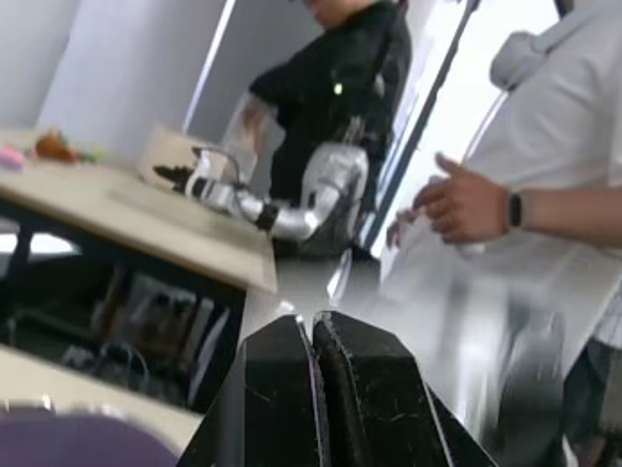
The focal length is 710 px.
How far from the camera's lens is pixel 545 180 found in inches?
39.47

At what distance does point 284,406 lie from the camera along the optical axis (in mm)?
68

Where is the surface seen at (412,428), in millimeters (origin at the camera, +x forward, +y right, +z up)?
(67, 10, -19)

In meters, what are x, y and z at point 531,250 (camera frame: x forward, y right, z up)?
(0.978, 0.293, -0.025)

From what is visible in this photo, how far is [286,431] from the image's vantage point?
0.213 feet

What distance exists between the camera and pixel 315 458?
0.063 meters

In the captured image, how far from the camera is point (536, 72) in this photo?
3.386 ft

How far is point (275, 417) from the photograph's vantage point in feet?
0.218

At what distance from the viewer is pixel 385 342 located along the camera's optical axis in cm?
8.0

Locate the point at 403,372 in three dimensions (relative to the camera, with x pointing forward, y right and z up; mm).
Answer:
(74, 10, -15)

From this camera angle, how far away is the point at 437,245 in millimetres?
1035

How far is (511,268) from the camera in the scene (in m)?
0.981
